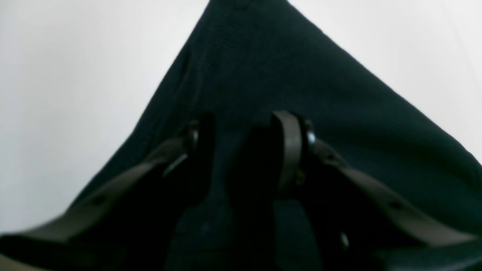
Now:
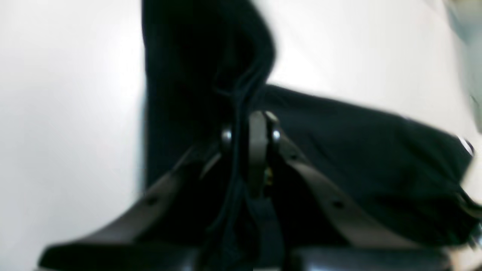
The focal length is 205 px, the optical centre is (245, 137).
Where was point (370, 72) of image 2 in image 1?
out of view
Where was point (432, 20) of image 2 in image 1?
out of view
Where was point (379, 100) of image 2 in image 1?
out of view
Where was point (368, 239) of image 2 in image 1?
on the gripper
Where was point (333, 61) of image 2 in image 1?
out of view
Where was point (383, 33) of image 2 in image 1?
out of view
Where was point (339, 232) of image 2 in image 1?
on the gripper
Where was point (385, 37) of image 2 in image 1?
out of view
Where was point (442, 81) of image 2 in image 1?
out of view
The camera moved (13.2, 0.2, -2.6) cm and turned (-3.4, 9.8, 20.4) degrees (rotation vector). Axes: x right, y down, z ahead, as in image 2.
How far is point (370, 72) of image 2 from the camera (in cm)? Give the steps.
Same point in image 1: out of view, so can't triangulate
Depth ≈ 31.2 cm
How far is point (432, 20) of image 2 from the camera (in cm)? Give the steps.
Same point in image 1: out of view, so can't triangulate
Depth ≈ 42.8 cm
